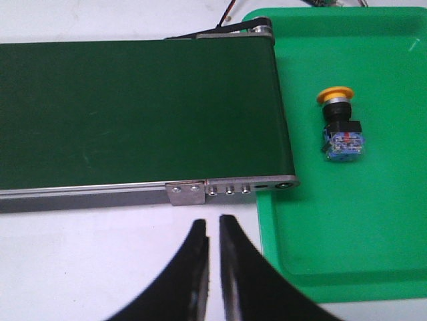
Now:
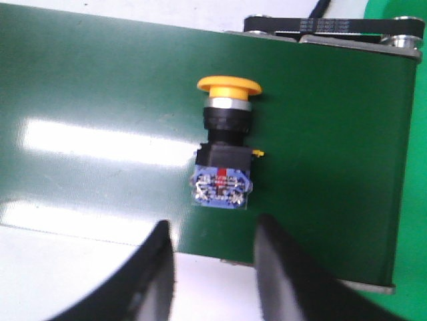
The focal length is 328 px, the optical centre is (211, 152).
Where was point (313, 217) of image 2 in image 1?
[228, 140]
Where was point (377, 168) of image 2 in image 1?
[263, 101]
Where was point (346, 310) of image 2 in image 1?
on the gripper
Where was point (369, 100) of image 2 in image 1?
[247, 63]
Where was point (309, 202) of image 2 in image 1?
[223, 130]
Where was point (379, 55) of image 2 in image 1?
[246, 38]
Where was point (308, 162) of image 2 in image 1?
[216, 106]
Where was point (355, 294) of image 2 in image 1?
on the gripper
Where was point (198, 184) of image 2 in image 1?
moved
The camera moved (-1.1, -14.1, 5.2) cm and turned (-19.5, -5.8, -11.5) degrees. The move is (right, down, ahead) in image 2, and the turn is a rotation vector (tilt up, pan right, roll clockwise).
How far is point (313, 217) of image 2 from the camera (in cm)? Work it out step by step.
Same point in image 1: (228, 140)
Lens distortion: small
Corrected for the turn = (228, 140) rotated by (19.5, 5.8, 11.5) degrees = (278, 30)
Shift in y = 30 - 217 = -187 px
Pixels from centre = 30 - 152 = -122 px
Depth = (focal length · move down - pixels from centre · move ahead) / shift = (328 · (-14.1) - (-122) · 5.2) / (-187) = (-4624.8 - (-634.4)) / (-187) = -3990.4 / (-187) = 21.3 cm
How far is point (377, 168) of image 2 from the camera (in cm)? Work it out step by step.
Same point in image 1: (263, 101)
Lens distortion: small
Corrected for the turn = (263, 101) rotated by (19.5, 5.8, 11.5) degrees = (329, -10)
Shift in y = -10 - 168 = -178 px
Pixels from centre = -10 - 152 = -162 px
Depth = (focal length · move down - pixels from centre · move ahead) / shift = (328 · (-14.1) - (-162) · 5.2) / (-178) = (-4624.8 - (-842.4)) / (-178) = -3782.4 / (-178) = 21.2 cm
